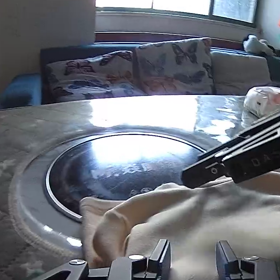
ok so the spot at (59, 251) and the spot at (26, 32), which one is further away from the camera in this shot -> The spot at (26, 32)
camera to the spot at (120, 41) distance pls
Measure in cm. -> 222.4 centimeters
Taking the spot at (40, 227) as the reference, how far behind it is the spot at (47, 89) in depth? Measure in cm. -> 145.6 centimeters
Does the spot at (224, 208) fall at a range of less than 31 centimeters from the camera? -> Yes
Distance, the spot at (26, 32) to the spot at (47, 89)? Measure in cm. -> 52.8 centimeters
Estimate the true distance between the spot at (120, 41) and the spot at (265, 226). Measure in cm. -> 225.4 centimeters
